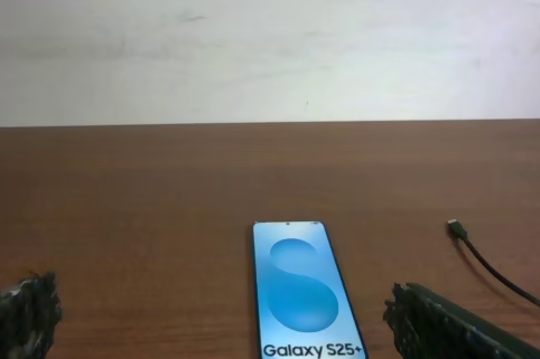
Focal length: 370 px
The approach depth from the fingertips to the phone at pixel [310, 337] is about 0.116 meters.
For pointing at the phone, the required shift in the wrist image is down.
The horizontal offset in the image from the tool tip to the phone is 0.060 meters right.
